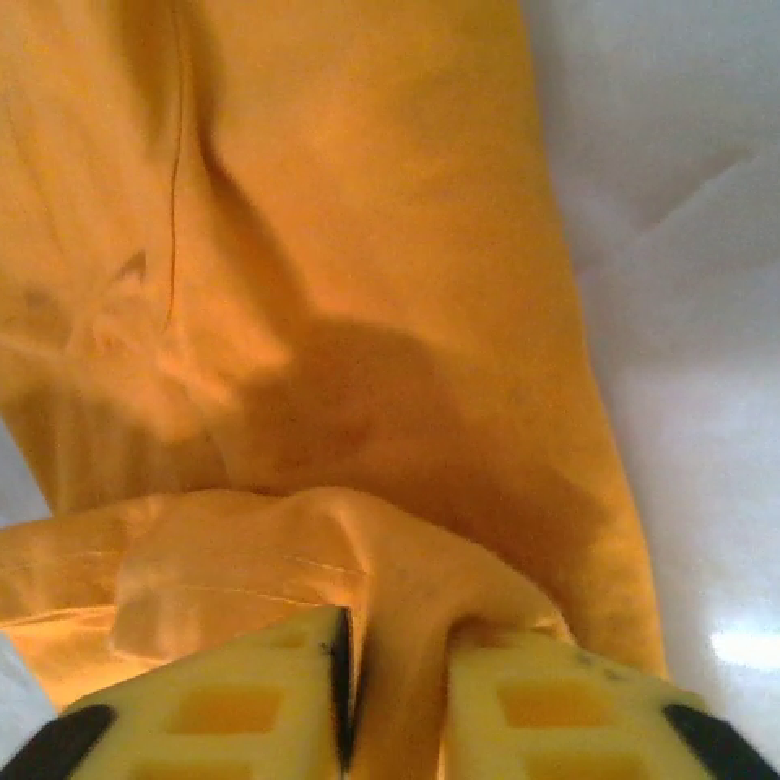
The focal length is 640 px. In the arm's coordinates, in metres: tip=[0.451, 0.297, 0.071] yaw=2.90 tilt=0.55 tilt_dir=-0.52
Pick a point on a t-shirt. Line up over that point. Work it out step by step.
T-shirt: at (338, 210)
Spot straight below the gripper: (499, 515)
Error right in the picture ≈ -0.031 m
Error up in the picture ≈ 0.059 m
Picture right, in the arm's axes = (cos(yaw), sin(yaw)) = (cos(2.90), sin(2.90)) = (-0.971, 0.239)
Picture up, in the arm's axes = (-sin(yaw), cos(yaw)) = (-0.239, -0.971)
Move = error right * picture right + error up * picture up = -0.031 * (-0.971, 0.239) + 0.059 * (-0.239, -0.971) = (0.016, -0.065) m
Goal = tip + move = (0.451, 0.297) + (0.016, -0.065) = (0.467, 0.232) m
Distance to move = sqrt(0.016^2 + (-0.065)^2) = 0.067 m
Lined up before moving (within 0.02 m)? 0.067 >= 0.02, so no
